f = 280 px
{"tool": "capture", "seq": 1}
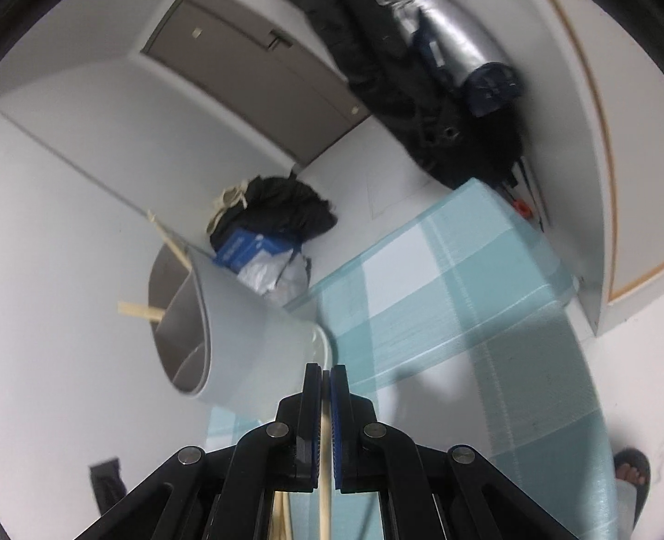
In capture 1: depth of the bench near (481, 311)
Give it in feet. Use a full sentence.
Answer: The estimated depth of the bench near (481, 311) from the camera is 0.6 ft.
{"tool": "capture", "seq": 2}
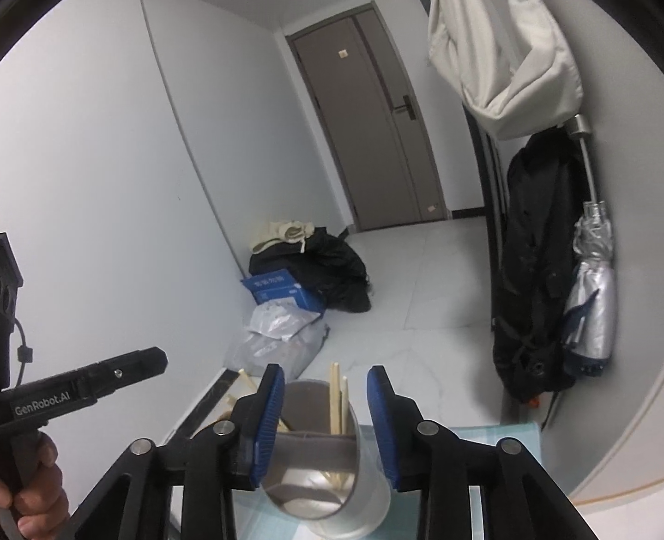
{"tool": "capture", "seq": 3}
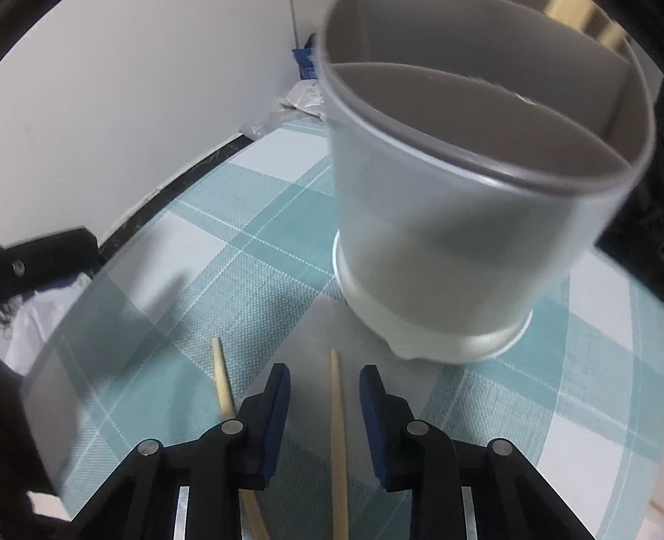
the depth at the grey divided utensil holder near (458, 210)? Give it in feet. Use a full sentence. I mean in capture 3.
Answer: The grey divided utensil holder near (458, 210) has a depth from the camera of 0.2 ft.
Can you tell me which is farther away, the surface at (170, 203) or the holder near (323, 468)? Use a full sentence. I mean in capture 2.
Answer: Seen from the camera, of the surface at (170, 203) and the holder near (323, 468) the further one is the surface at (170, 203).
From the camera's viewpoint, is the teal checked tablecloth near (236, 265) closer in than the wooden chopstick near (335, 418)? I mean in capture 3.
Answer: no
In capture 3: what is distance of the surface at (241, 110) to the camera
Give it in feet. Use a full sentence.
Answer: The camera sees the surface at (241, 110) at a depth of 3.1 ft.
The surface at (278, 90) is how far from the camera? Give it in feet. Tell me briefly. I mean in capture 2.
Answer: The surface at (278, 90) is at a depth of 6.2 ft.
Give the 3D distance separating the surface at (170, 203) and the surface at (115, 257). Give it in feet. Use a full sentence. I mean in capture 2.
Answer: distance from the surface at (170, 203) to the surface at (115, 257) is roughly 1.2 ft
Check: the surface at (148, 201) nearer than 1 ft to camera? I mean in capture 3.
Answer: no
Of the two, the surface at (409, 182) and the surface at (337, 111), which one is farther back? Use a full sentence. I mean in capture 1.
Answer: From the camera's viewpoint, the farther of the surface at (409, 182) and the surface at (337, 111) is the surface at (337, 111).
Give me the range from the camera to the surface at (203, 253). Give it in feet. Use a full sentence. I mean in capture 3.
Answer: Looking through the camera, the surface at (203, 253) is about 0.5 ft away.
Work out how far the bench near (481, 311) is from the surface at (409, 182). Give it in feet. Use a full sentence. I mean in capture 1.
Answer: The surface at (409, 182) lies at a distance from the bench near (481, 311) of about 3.5 ft.
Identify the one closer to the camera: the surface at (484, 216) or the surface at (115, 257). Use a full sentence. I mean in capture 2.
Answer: Looking at the surface at (484, 216) and the surface at (115, 257), what sits nearer the lens is the surface at (115, 257).
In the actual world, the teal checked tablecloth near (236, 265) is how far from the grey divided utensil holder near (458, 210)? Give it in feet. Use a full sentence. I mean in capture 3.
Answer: The real-world distance between the teal checked tablecloth near (236, 265) and the grey divided utensil holder near (458, 210) is approximately 0.4 ft.
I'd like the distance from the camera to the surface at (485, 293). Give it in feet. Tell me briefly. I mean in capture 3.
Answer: The depth of the surface at (485, 293) is 0.3 ft.
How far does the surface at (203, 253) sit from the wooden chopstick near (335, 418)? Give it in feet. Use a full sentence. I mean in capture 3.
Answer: The wooden chopstick near (335, 418) and the surface at (203, 253) sit about 0.4 ft from each other.
